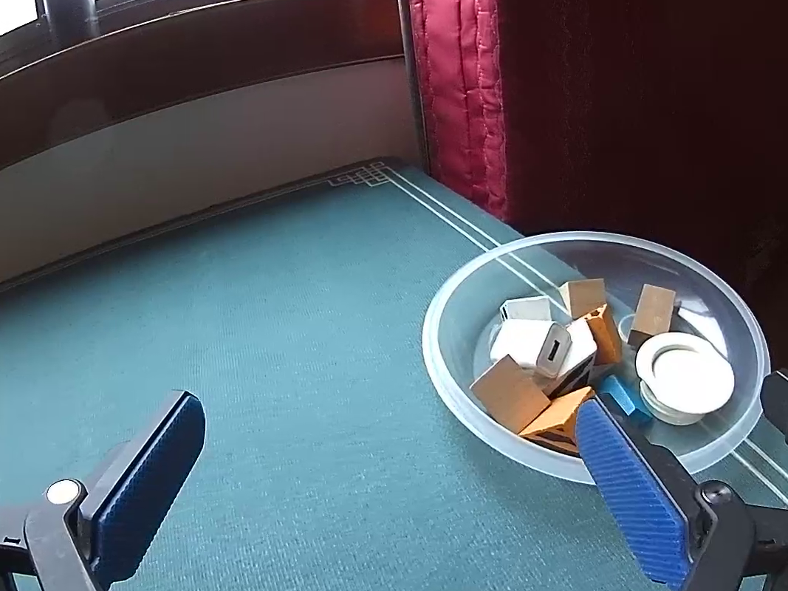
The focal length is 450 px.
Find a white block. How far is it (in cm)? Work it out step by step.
Location: (536, 344)
Edge pixels: (524, 368), (538, 320)
Apparent size = √((538 - 524)² + (368 - 320)²) = 50 px
Physical size ≈ 2.8 cm
Distance from the camera = focal length × physical size / apparent size = 450 × 2.8 / 50 = 25.2 cm
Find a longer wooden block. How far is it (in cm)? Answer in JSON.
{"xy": [602, 324], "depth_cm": 24.6}
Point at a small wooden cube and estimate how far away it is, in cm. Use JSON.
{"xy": [655, 308], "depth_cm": 28.1}
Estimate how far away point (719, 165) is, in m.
0.55
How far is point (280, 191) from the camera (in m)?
0.59
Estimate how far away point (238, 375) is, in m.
0.30
